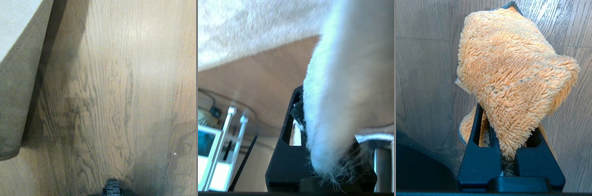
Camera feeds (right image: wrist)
Question: If I'm looking through this camera, how far away is the point at (442,153)?
Answer: about 0.508 m

Question: Report the depth value at the point at (564,24).
Answer: about 0.371 m

Question: Give the depth of the point at (554,45) relative to the camera.
Answer: about 0.387 m

Question: Tell me how far into the scene the point at (428,89) sits, measured from the camera.
Answer: about 0.430 m

Question: How far is the point at (409,16) from where the picture was taken?
Answer: about 0.365 m

